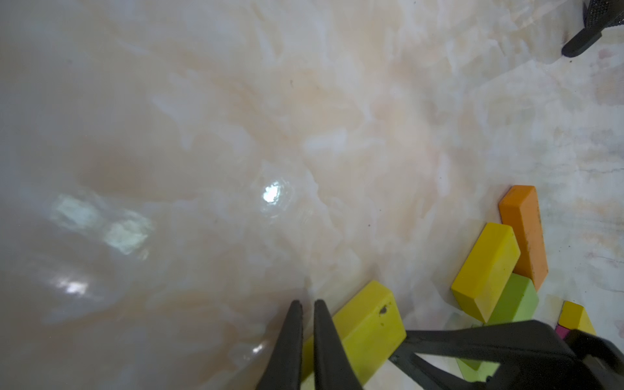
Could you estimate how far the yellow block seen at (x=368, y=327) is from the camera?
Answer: About 9.8 centimeters
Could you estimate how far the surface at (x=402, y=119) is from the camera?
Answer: About 11.9 centimeters
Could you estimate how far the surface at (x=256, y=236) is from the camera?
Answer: About 8.7 centimeters
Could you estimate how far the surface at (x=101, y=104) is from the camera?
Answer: About 6.4 centimeters
